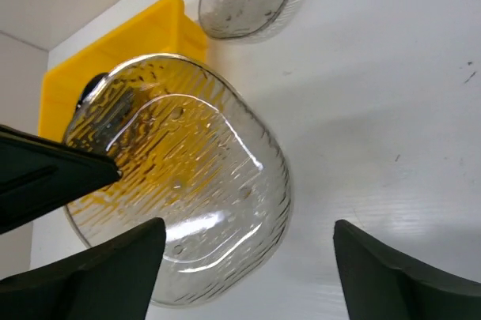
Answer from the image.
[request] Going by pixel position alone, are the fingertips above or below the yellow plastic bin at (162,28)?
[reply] below
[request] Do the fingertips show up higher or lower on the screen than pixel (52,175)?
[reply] lower
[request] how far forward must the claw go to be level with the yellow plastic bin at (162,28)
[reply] ~352 millimeters
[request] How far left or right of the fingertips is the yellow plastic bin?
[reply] left 130 millimeters
